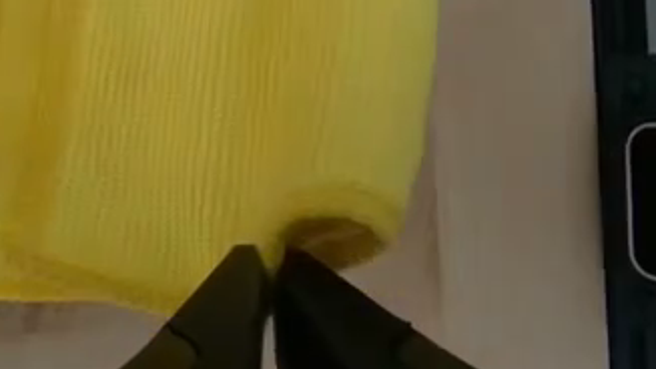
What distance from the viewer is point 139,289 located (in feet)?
0.426

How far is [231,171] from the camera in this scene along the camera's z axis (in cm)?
12.8

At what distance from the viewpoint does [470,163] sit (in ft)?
0.600

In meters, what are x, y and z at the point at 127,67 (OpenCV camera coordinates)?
(-0.041, -0.024, 0.129)

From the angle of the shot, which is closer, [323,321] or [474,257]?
[323,321]

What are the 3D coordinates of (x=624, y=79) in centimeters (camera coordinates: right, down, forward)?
(8.4, -3.1, 20.3)

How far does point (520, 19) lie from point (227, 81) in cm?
9.6

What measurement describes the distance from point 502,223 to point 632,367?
2.60 inches

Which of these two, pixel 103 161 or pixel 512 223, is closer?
pixel 103 161

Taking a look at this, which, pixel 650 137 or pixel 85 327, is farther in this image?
pixel 650 137

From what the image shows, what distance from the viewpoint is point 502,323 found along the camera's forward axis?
7.52 inches

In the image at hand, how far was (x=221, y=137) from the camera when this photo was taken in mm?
128

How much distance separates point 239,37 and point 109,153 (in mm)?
36

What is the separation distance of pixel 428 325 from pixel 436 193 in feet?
0.116

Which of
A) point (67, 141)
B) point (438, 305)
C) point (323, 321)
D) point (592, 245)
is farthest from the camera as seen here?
point (592, 245)

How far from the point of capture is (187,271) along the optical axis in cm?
12.9

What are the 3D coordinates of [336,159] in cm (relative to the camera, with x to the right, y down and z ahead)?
(0.1, -0.4, 11.2)

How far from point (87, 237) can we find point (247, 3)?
58 millimetres

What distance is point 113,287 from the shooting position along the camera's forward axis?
13.0 cm

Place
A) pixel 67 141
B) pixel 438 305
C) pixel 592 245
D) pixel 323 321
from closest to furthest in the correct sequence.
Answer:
pixel 323 321, pixel 67 141, pixel 438 305, pixel 592 245

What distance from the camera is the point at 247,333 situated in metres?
0.072

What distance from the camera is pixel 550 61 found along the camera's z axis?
193 millimetres
